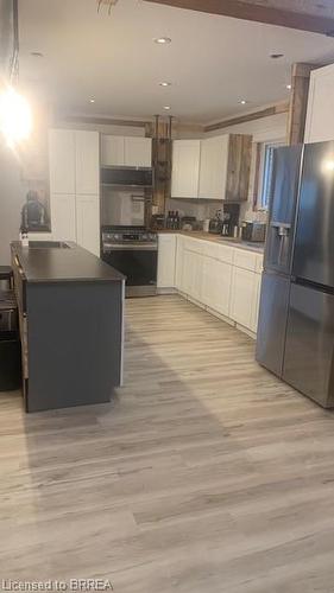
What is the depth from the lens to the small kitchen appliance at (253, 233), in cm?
506.2
